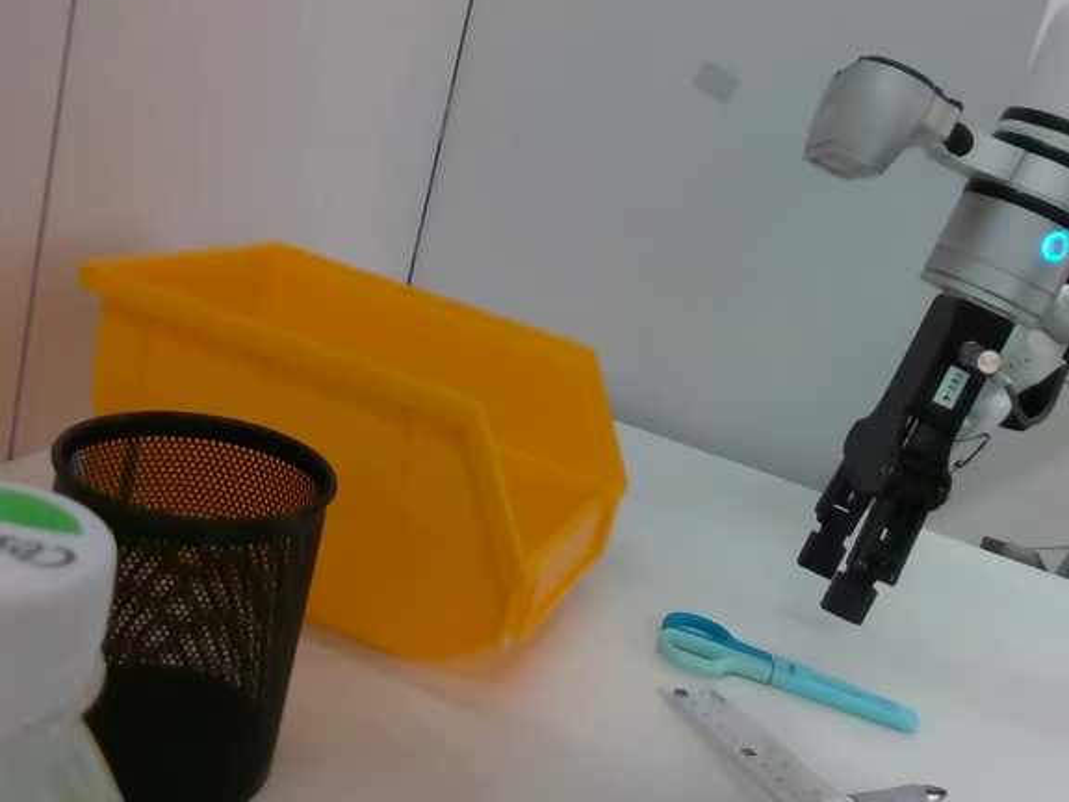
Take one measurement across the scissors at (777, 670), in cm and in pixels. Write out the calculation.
True size ≈ 12.5 cm
Edges: (660, 632), (917, 717)
Size in pixels = sqrt((917 - 660)^2 + (717 - 632)^2) = 271 px
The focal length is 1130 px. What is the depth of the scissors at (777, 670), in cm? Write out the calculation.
Depth = focal length * true size / size in pixels = 1130 * 12.5 / 271 = 52.1 cm
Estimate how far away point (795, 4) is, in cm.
79.9
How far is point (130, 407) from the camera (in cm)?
47.2
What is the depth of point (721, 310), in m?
0.863
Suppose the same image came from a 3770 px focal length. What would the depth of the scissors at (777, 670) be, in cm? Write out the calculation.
Depth = focal length * true size / size in pixels = 3770 * 12.5 / 271 = 173.9 cm
